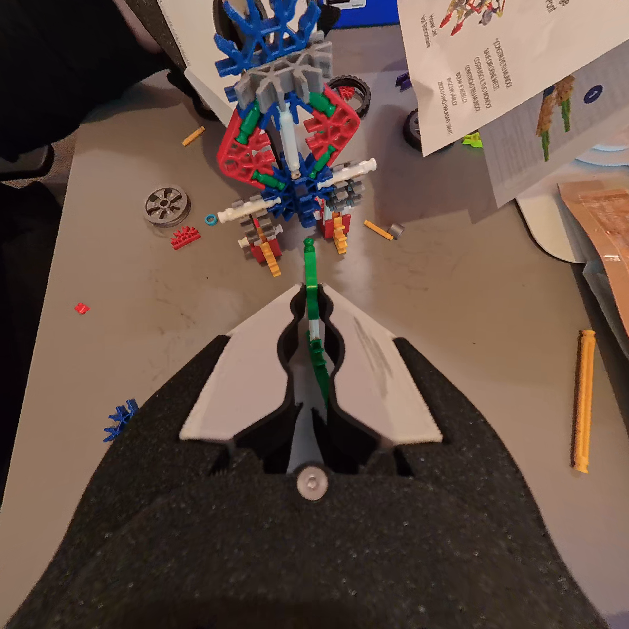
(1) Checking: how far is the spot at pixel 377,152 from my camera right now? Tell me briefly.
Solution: 22.7 centimetres, roughly.
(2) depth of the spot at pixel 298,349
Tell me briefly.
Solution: Approximately 18.3 centimetres.
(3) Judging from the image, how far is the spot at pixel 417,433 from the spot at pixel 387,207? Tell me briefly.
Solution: Looks like 18.8 centimetres.
